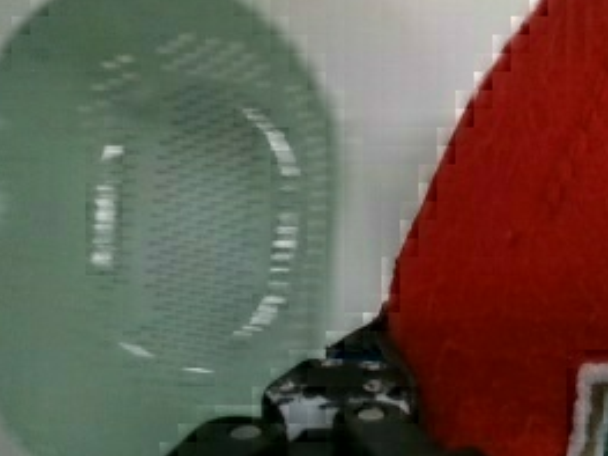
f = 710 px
If you measured from the camera, how much farther would the surface at (375, 329) be than the surface at (183, 450)? I need it in millimeters. A rough figure will do. Answer: 45
If you measured from the camera, how much farther would the surface at (387, 332) be than the surface at (412, 434)? I need it in millimeters. A rough figure will do. Answer: 41
camera to the surface at (310, 431) distance pls
I need it in millimeters. A rough figure will do. Answer: 112
What's the camera depth reading for the surface at (199, 438)? I need it in millimeters. A rough figure will do. Answer: 105
